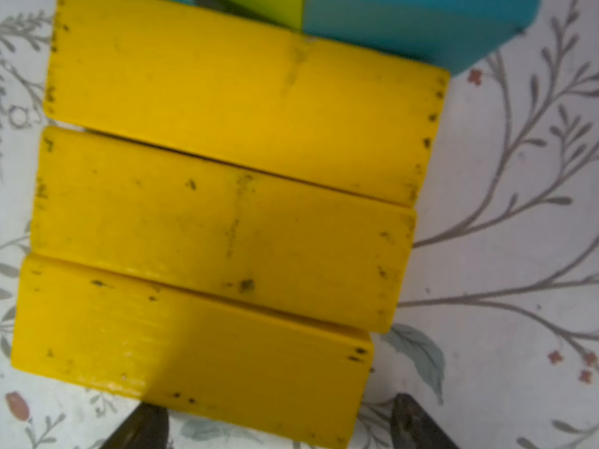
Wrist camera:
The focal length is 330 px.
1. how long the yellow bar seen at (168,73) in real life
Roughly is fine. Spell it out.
Eighty-nine millimetres
